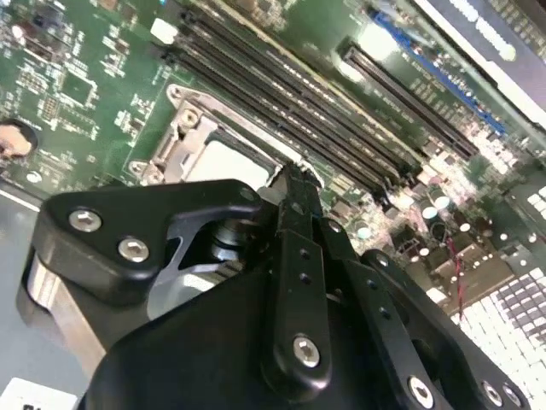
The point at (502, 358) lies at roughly 18.0 centimetres from the camera.
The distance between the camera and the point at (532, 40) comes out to 15.2 centimetres.
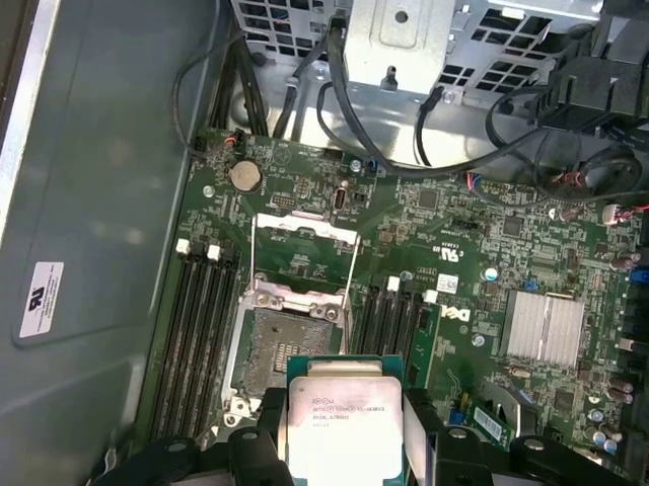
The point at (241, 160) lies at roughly 27.0 centimetres from the camera.
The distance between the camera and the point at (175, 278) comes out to 26.9 centimetres.
